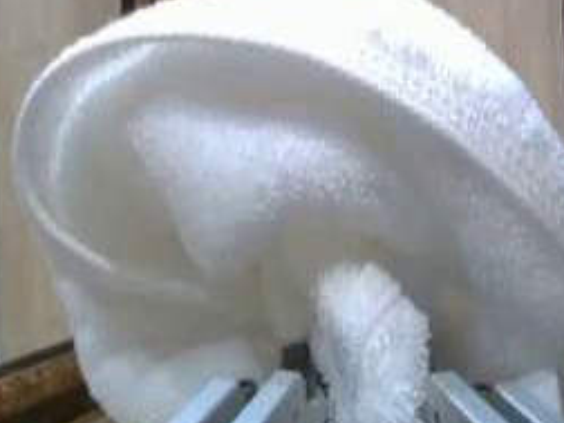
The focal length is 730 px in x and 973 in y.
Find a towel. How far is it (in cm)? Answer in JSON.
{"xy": [278, 160], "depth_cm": 18.3}
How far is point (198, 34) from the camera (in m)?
0.180
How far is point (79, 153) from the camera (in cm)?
19.7
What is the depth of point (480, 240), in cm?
17.9
